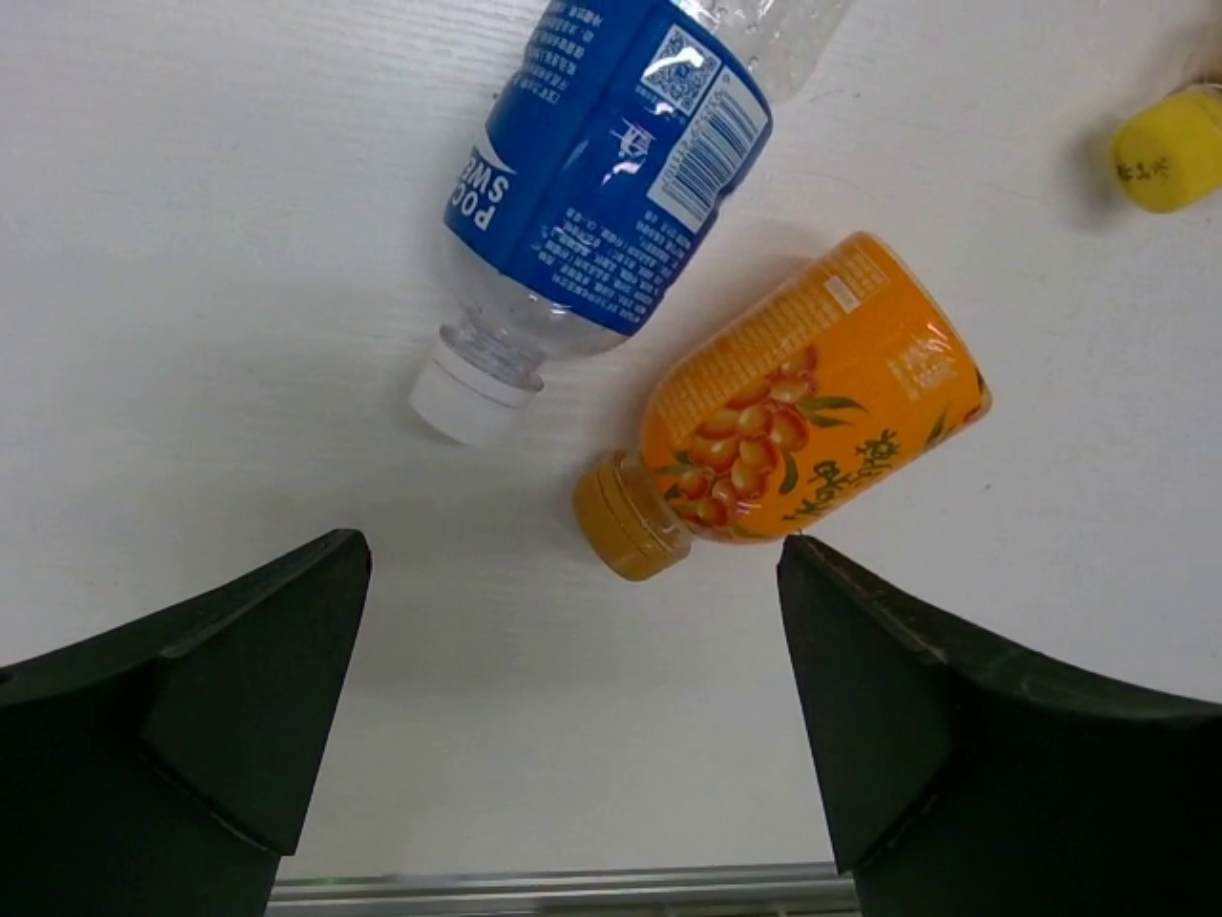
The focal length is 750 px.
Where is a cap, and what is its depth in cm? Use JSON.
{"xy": [1169, 151], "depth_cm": 21.9}
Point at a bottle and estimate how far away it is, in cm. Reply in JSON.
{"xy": [634, 113], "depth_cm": 16.3}
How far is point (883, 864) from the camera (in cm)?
9.5
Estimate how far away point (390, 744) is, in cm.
28.0
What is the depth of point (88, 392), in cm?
22.2
